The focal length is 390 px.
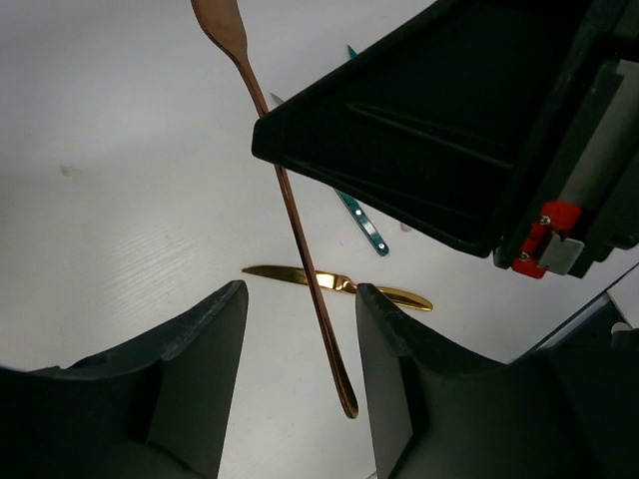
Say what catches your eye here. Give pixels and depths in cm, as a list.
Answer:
- gold knife [339,284]: 43.2 cm

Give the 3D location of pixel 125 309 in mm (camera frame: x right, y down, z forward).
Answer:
(-193, 65, 393)

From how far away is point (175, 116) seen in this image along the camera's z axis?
44.3 cm

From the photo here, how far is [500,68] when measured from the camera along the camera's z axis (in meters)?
0.089

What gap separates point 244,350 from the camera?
404 mm

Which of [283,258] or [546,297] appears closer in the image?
[283,258]

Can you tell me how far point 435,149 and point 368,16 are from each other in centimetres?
50.0

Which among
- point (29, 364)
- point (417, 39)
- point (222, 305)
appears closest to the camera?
point (417, 39)

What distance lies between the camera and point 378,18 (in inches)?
20.29

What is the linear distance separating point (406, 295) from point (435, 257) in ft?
0.193

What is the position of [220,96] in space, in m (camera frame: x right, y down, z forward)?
(-0.112, -0.176, 0.457)

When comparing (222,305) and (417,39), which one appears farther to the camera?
(222,305)

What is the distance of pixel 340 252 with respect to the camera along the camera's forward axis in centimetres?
44.2

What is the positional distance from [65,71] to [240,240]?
0.907 feet

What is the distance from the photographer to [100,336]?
15.14 inches

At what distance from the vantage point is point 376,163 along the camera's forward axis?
110 millimetres

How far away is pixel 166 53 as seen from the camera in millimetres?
458

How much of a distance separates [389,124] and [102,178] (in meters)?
0.402
